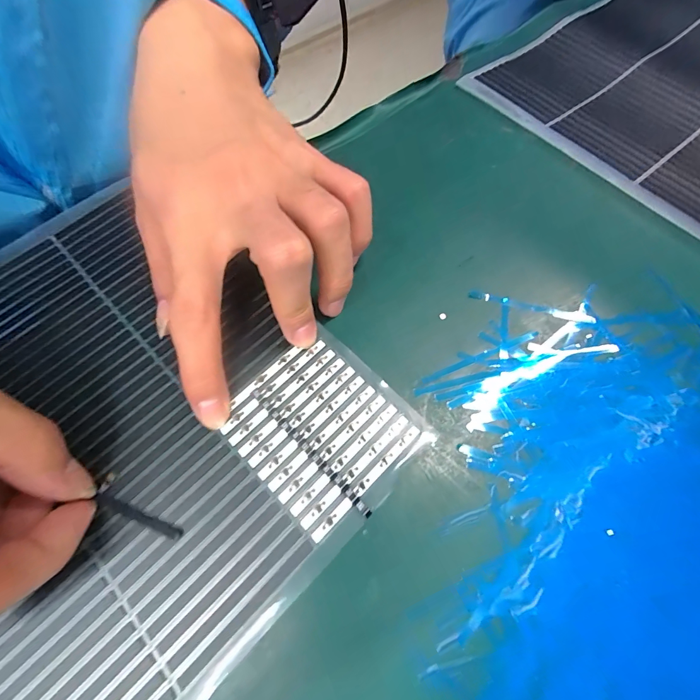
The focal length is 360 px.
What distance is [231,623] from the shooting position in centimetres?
13.4

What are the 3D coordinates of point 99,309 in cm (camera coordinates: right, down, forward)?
(-12.8, -2.0, 18.6)

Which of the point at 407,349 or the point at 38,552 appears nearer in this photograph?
the point at 38,552

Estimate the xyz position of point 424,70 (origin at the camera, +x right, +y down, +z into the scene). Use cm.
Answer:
(29.8, -112.2, 146.7)

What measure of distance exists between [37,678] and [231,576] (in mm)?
71

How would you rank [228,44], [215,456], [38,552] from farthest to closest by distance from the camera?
1. [228,44]
2. [215,456]
3. [38,552]

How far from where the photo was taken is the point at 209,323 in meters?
0.153

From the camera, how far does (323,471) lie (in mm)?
152

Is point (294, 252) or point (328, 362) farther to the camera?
point (328, 362)

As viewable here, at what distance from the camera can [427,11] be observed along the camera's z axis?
1.386m

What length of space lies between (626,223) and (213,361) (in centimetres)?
23.1

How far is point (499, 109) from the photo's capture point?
23.5 cm

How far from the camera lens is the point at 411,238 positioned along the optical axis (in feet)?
0.649

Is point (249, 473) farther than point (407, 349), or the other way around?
point (407, 349)

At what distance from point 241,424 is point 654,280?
0.721 ft

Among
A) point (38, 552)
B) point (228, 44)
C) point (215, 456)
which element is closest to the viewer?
point (38, 552)

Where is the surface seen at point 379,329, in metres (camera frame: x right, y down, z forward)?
(0.015, -0.010, 0.180)

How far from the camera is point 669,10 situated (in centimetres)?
28.6

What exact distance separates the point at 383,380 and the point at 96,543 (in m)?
0.134

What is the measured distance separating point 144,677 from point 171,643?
0.47 inches

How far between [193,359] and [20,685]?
0.413 feet

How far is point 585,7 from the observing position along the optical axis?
280 mm

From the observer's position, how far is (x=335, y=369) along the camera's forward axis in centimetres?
17.0
